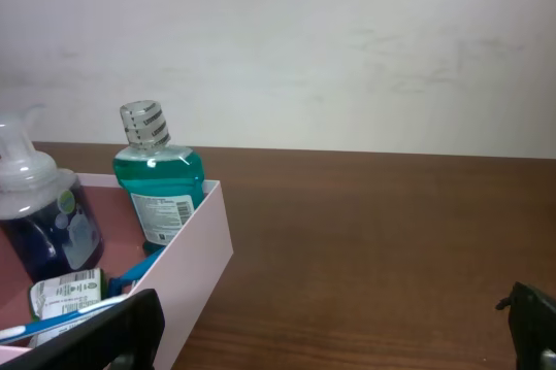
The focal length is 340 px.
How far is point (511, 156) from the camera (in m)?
0.594
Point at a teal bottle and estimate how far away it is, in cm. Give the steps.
Position in the image: (156, 191)
Opposite edges: (121, 186), (198, 155)
Size in pixels = sqrt((198 - 121)**2 + (186 - 155)**2) = 83 px
Real size ~ 7.3 cm
Depth = focal length * real size / size in pixels = 340 * 7.3 / 83 = 29.9 cm
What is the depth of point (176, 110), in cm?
63.3
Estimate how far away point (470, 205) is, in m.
0.457
